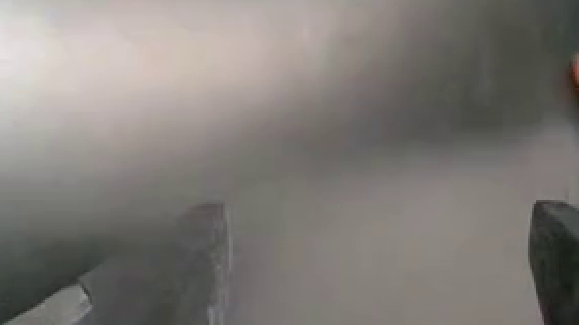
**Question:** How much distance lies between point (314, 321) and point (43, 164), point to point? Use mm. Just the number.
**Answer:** 70

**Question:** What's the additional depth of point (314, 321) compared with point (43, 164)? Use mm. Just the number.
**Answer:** 28

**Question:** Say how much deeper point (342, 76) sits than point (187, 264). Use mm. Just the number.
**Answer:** 83

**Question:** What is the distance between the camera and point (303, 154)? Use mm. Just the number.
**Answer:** 160

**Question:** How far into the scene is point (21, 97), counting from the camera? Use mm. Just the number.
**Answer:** 128

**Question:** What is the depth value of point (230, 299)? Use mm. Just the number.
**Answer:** 147

